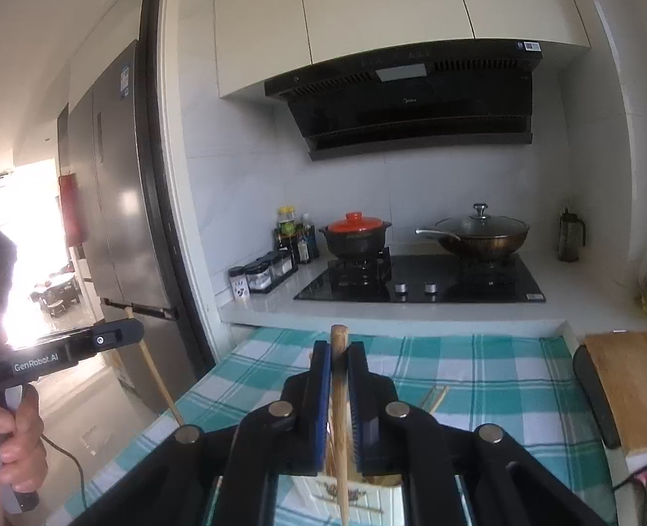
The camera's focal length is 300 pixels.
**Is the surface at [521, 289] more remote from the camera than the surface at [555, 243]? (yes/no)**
No

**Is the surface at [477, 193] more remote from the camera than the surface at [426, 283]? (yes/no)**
Yes

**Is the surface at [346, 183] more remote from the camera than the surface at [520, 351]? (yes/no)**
Yes

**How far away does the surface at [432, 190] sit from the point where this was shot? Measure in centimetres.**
113.8 centimeters

